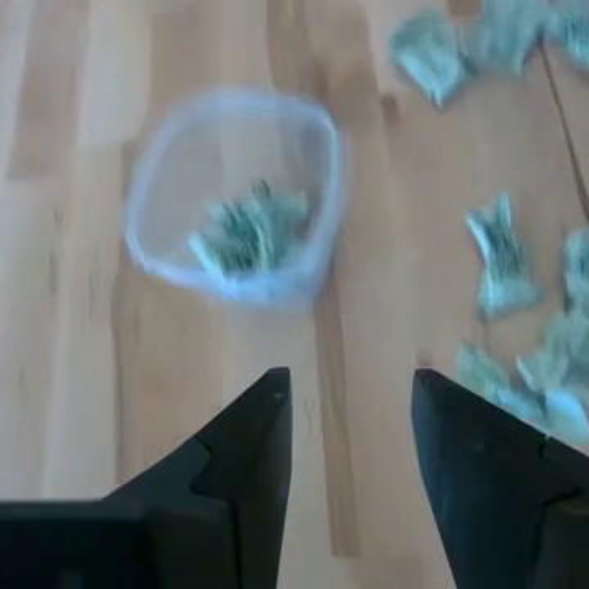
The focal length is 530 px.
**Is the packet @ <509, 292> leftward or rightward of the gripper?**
right

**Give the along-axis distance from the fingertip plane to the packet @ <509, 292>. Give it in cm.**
11.8 centimetres

